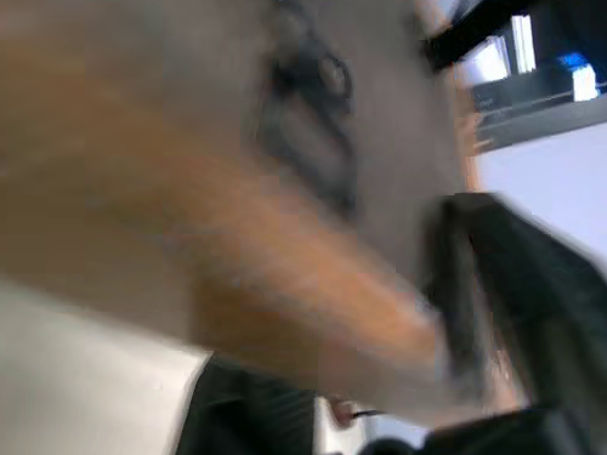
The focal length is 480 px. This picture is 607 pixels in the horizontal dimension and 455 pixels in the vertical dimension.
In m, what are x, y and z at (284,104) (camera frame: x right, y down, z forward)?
(-0.003, -0.020, 0.078)

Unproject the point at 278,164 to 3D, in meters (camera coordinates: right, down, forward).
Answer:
(-0.003, -0.009, 0.066)

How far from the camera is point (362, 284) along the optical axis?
65mm

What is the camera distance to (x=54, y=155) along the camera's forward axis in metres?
0.043

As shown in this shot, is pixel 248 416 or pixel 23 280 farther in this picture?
pixel 248 416

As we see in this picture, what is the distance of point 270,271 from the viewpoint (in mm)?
54

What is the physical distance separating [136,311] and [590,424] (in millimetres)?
65

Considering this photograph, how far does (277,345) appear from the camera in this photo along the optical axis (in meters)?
0.067

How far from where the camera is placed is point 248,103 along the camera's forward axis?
64 millimetres

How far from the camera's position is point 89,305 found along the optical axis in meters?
0.065

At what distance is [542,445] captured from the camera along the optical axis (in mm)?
53

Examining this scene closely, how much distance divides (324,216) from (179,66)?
0.091 feet

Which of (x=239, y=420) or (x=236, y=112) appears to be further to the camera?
(x=239, y=420)

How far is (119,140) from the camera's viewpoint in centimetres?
4.4

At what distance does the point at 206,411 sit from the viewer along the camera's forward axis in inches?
3.42

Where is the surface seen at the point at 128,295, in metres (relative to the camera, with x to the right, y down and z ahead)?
(-0.022, 0.009, 0.062)

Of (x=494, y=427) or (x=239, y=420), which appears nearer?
(x=494, y=427)

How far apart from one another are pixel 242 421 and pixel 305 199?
0.043 m

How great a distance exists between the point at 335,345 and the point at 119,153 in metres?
0.039

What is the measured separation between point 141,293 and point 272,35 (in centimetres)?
5.3

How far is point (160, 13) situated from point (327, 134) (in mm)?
34
